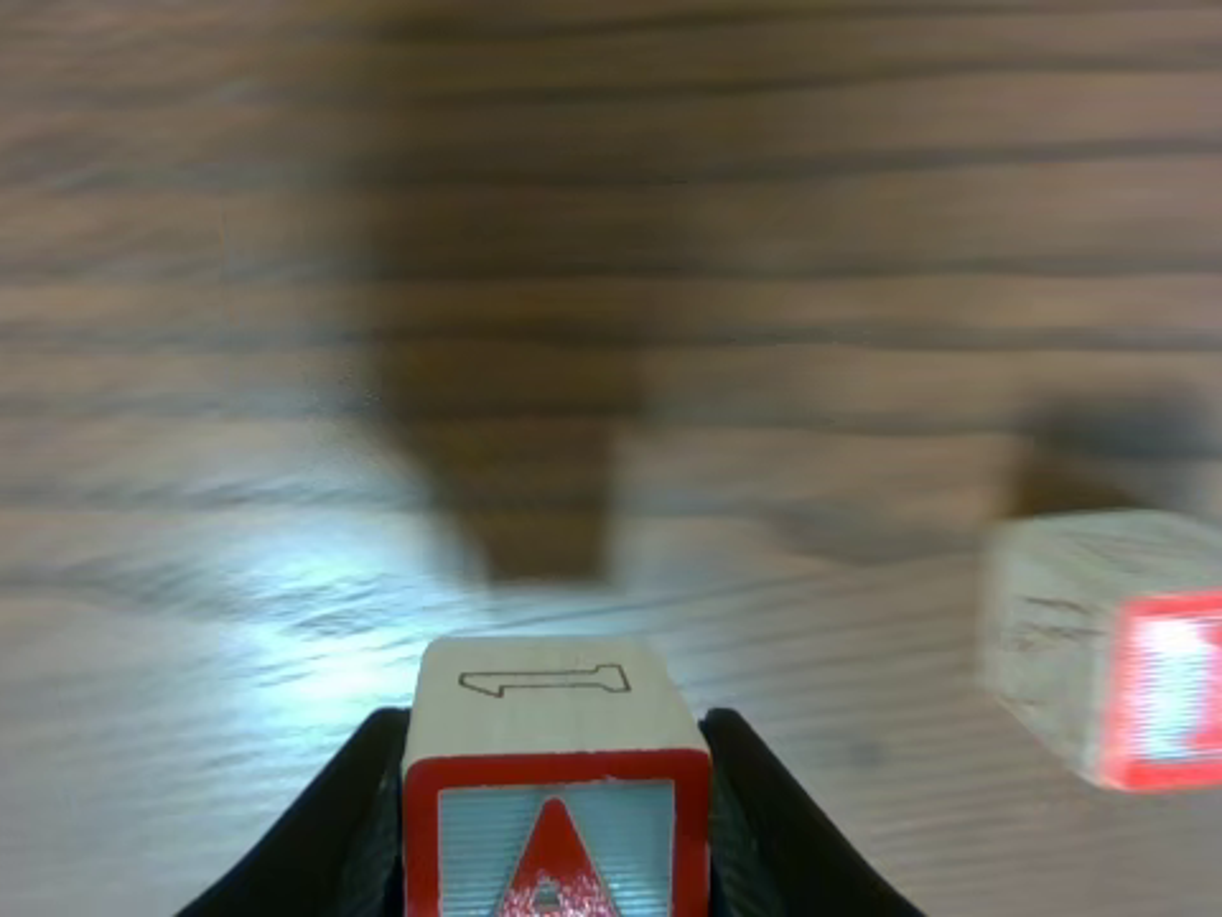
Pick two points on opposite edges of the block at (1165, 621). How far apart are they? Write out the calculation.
Physical span ~ 4.3 cm
Edges: (1153, 790), (1173, 515)
Span in the image = sqrt((1173 - 1153)**2 + (790 - 515)**2) = 276 px
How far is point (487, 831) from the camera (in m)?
0.079
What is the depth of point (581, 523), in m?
0.132
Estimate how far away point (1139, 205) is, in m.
0.124
